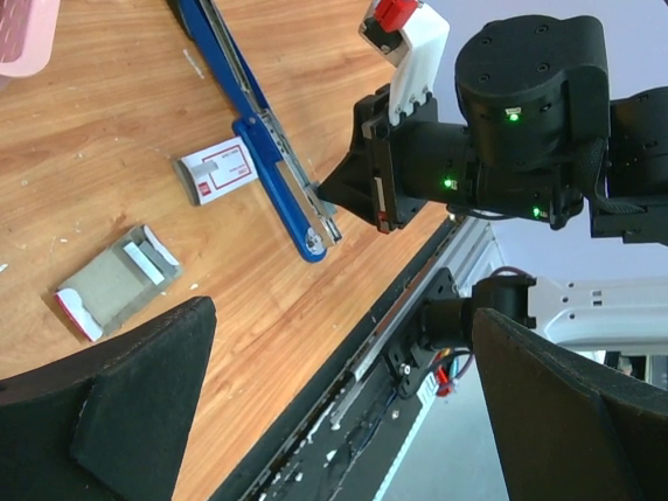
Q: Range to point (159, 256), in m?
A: The camera is 0.322 meters from point (159, 256).
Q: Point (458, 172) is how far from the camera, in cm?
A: Roughly 29.8 centimeters from the viewpoint.
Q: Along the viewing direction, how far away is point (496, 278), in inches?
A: Close to 20.3 inches.
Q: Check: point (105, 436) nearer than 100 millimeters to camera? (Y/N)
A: Y
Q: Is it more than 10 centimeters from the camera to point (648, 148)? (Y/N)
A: Y
